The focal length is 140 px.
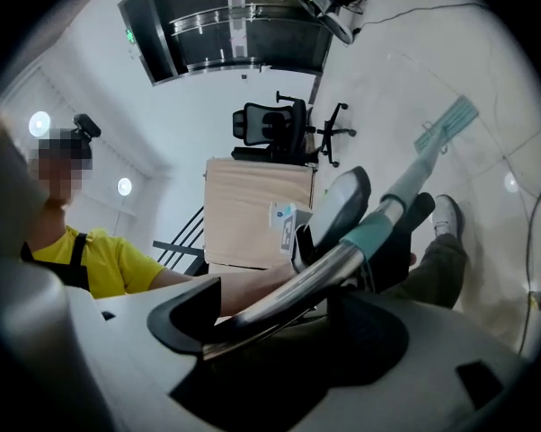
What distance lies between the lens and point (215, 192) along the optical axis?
2.126 metres

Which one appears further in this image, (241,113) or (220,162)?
(220,162)

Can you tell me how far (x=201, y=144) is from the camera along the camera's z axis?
11.108 ft

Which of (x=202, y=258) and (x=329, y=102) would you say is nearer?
(x=329, y=102)

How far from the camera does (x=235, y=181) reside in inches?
82.66

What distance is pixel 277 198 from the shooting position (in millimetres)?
2125

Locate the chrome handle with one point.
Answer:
(316, 270)

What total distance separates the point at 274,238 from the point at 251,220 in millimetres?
483

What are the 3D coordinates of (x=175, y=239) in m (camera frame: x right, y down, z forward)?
(-2.106, 0.513, 2.635)

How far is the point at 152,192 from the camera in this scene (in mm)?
4097

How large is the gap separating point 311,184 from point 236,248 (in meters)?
1.625

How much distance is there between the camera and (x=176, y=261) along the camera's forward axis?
2.445 meters

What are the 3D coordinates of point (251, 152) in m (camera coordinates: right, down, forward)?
(-0.288, -0.949, 1.898)

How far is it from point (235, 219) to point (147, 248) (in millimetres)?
4483

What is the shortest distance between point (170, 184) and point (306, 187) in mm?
4643

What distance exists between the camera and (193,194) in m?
4.119

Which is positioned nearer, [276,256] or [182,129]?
[276,256]

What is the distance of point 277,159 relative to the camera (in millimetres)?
1959
